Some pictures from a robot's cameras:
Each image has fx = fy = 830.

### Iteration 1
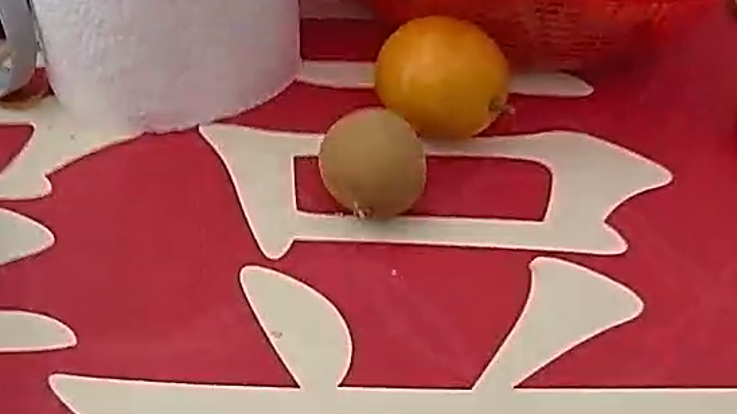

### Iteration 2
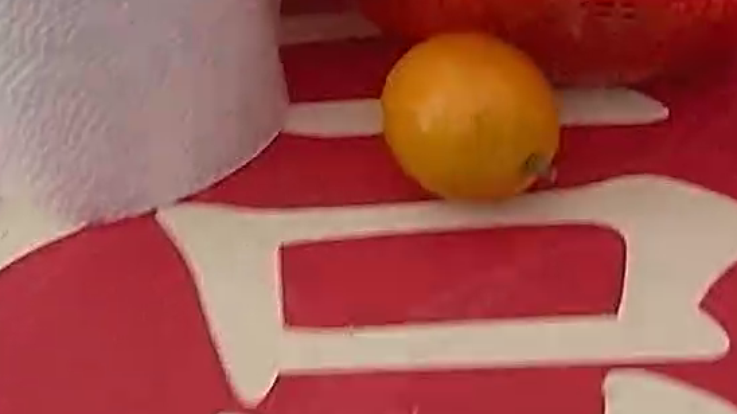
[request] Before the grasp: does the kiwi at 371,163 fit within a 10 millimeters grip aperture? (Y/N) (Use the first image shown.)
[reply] N
